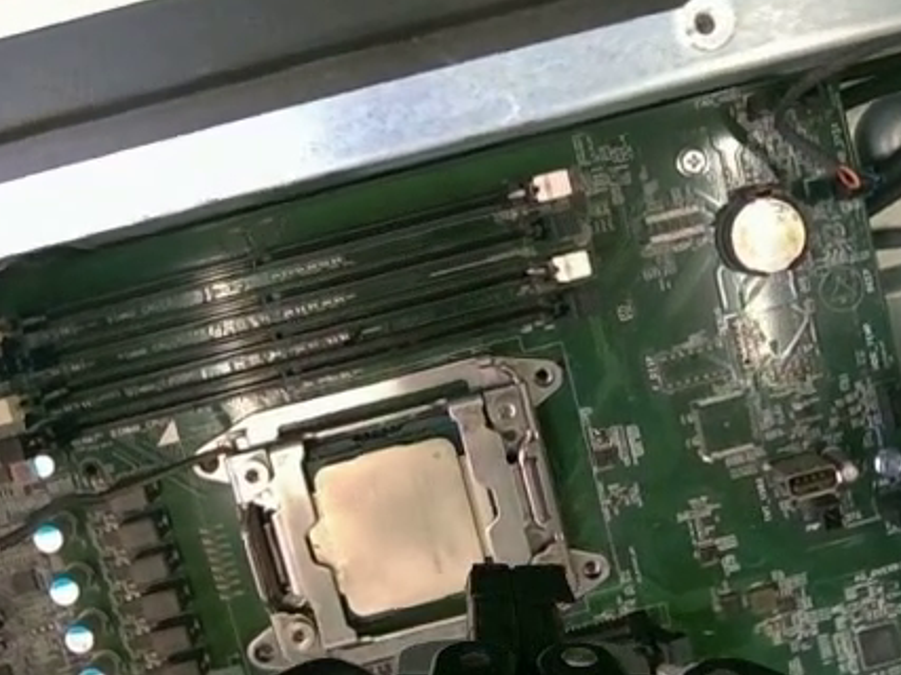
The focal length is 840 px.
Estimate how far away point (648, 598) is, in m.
0.235
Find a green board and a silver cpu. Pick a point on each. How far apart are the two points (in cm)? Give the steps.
Green board: at (718, 399), depth ≈ 23.2 cm
Silver cpu: at (397, 530), depth ≈ 22.4 cm
Difference across the image ≈ 9.5 cm
Depth difference = 23.2 - 22.4 = 0.8 cm
Total distance = √(difference across the image² + depth difference²) = √(9.5² + 0.8²) = 9.5 cm
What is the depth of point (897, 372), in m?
0.232
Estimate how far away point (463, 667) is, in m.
0.111
